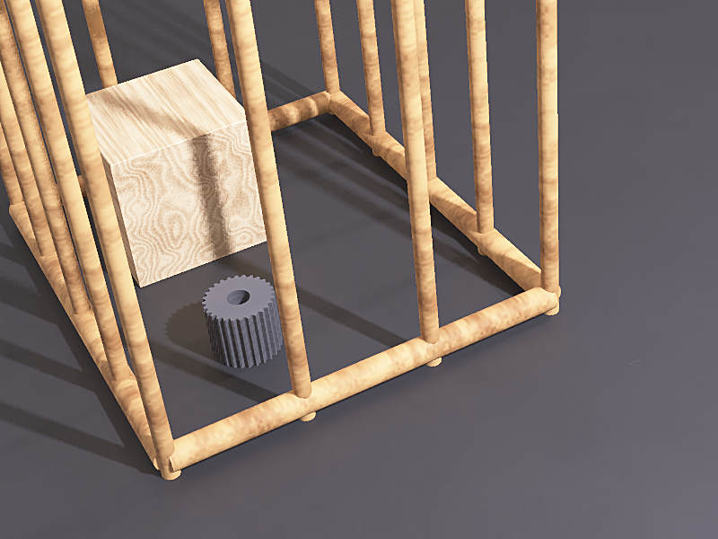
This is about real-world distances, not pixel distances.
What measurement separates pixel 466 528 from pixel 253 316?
0.376 ft

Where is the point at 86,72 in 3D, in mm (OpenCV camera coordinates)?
(-142, -103, 694)

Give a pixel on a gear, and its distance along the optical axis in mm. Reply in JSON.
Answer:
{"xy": [242, 321], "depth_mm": 482}

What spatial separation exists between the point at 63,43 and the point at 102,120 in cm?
18.1

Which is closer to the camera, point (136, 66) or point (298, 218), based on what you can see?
point (298, 218)

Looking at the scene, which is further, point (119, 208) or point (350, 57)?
point (350, 57)

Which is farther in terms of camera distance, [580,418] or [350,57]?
[350,57]

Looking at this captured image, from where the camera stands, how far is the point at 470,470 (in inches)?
17.44

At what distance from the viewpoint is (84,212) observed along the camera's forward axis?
43.7 centimetres

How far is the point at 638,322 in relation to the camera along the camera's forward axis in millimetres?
494

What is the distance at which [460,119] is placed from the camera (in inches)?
24.44

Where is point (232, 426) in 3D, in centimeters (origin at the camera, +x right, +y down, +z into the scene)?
(-4.3, 5.4, 45.5)

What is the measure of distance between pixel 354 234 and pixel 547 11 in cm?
16.0

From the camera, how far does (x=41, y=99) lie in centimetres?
40.9

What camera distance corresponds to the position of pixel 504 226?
1.804 feet

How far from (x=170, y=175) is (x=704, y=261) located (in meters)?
0.212

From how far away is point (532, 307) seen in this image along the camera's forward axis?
493 millimetres

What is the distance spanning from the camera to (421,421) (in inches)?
18.25
